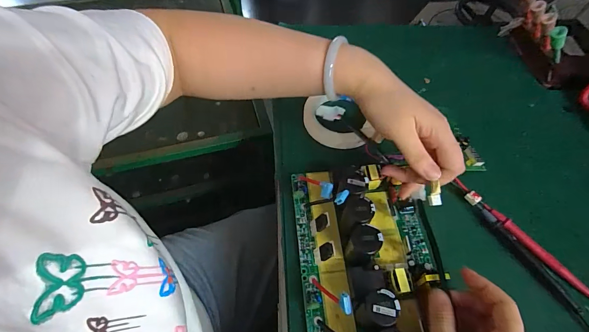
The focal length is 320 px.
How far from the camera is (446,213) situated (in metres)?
0.389

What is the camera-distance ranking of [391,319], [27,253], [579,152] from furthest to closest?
1. [579,152]
2. [391,319]
3. [27,253]

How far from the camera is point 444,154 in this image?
292 mm

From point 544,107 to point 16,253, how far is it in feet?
2.020

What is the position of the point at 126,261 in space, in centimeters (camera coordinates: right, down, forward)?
(-12.1, 6.9, 23.0)

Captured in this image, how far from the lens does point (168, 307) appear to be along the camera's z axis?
25.2 centimetres

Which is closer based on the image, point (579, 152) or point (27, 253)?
point (27, 253)

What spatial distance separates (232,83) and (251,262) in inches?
13.13

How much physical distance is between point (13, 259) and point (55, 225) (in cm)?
2.5

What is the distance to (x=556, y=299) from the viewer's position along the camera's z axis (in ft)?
1.057

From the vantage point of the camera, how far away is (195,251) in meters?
0.527

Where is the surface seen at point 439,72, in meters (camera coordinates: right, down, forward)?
(0.220, -0.141, 0.486)

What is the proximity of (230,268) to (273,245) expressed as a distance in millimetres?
93

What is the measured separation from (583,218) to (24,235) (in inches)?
21.31

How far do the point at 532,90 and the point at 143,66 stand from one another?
535 millimetres

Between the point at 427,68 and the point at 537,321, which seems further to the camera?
the point at 427,68

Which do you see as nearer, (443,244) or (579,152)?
(443,244)

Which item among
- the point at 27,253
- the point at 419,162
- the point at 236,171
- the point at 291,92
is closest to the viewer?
the point at 27,253

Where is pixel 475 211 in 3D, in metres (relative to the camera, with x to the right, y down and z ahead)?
(0.213, 0.054, 0.375)

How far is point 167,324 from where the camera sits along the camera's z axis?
25.1cm

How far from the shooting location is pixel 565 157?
0.428 m

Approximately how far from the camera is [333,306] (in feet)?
1.033

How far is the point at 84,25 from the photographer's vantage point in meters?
0.236
